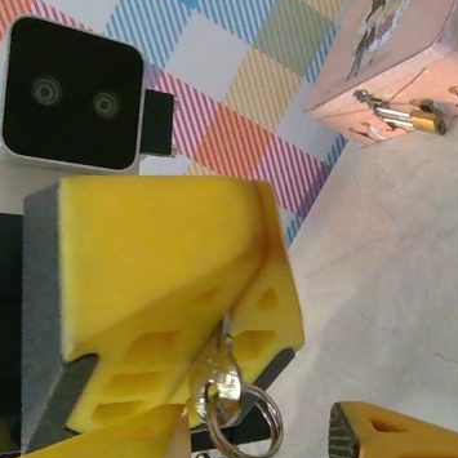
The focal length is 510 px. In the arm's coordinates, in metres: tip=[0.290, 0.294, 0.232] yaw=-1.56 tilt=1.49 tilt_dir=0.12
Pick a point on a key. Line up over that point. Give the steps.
Key: at (222, 382)
Going straight down, the gripper lands at: (260, 430)
Offset right in the picture ≈ 0.000 m
Offset up in the picture ≈ 0.007 m
Picture right, in the arm's axes = (cos(yaw), sin(yaw)) = (cos(-1.56), sin(-1.56)) = (0.011, -1.000)
Picture up, in the arm's axes = (-sin(yaw), cos(yaw)) = (1.000, 0.011)
Move = offset right × picture right + offset up × picture up = 0.000 × (0.011, -1.000) + 0.007 × (1.000, 0.011) = (0.007, 0.000) m
Goal = tip + move = (0.290, 0.294) + (0.007, 0.000) = (0.297, 0.294) m
Length of the move = √(0.007² + 0.000²) = 0.007 m
Lined up to begin with (within 0.02 m)? 0.007 < 0.02, so yes
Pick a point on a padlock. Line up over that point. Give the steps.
Padlock: at (413, 118)
Going straight down, the gripper lands at: (260, 430)
Offset right in the picture ≈ 0.005 m
Offset up in the picture ≈ 0.401 m
Picture right, in the arm's axes = (cos(yaw), sin(yaw)) = (cos(-1.56), sin(-1.56)) = (0.011, -1.000)
Picture up, in the arm's axes = (-sin(yaw), cos(yaw)) = (1.000, 0.011)
Move = offset right × picture right + offset up × picture up = 0.005 × (0.011, -1.000) + 0.401 × (1.000, 0.011) = (0.401, -0.001) m
Goal = tip + move = (0.290, 0.294) + (0.401, -0.001) = (0.691, 0.293) m
Length of the move = √(0.401² + (-0.001)²) = 0.401 m
Lined up to begin with (within 0.02 m)? 0.401 ≥ 0.02, so no
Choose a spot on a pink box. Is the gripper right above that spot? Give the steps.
Pink box: at (453, 18)
Going straight down, the gripper lands at: (260, 430)
Offset right in the picture ≈ 0.087 m
Offset up in the picture ≈ 0.361 m
Picture right, in the arm's axes = (cos(yaw), sin(yaw)) = (cos(-1.56), sin(-1.56)) = (0.011, -1.000)
Picture up, in the arm's axes = (-sin(yaw), cos(yaw)) = (1.000, 0.011)
Move = offset right × picture right + offset up × picture up = 0.087 × (0.011, -1.000) + 0.361 × (1.000, 0.011) = (0.362, -0.083) m
Goal = tip + move = (0.290, 0.294) + (0.362, -0.083) = (0.652, 0.211) m
Length of the move = √(0.362² + (-0.083)²) = 0.371 m
Lined up (within 0.02 m)? 0.371 ≥ 0.02, so no
